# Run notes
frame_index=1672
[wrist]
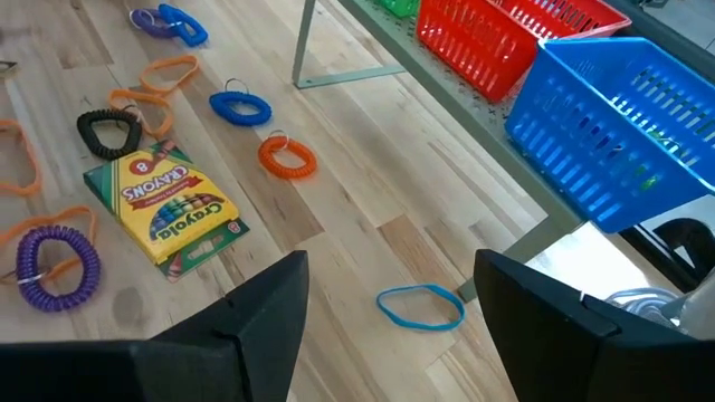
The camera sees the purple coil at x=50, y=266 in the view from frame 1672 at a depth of twenty-four centimetres.
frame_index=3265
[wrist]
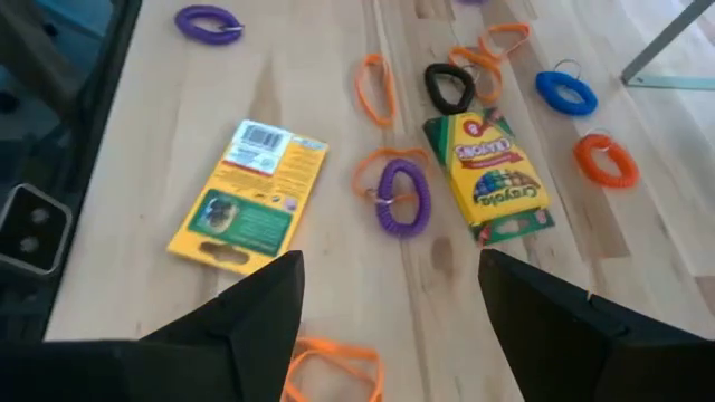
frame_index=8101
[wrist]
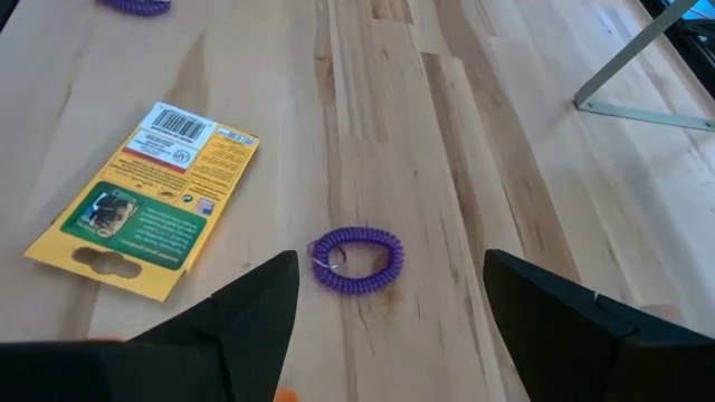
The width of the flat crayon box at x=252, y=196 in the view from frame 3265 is seven centimetres.
